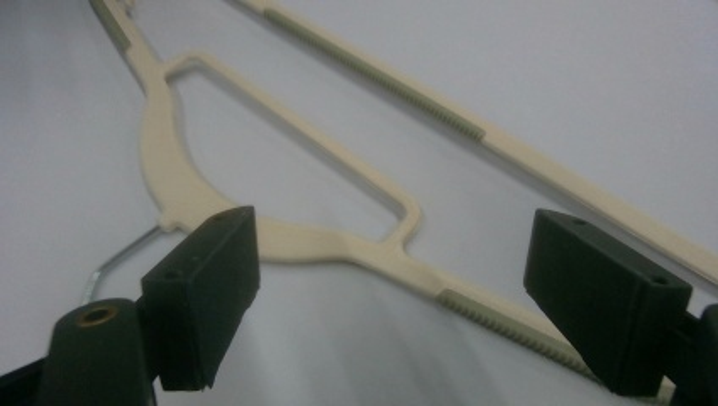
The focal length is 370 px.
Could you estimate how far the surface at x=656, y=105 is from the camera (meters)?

0.200 m

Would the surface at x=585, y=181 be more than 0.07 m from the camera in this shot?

yes

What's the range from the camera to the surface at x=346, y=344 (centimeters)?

13.0 cm

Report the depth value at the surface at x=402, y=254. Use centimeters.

14.5 cm

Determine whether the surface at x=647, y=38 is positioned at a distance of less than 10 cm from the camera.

no

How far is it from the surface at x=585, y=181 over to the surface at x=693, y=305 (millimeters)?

61 mm

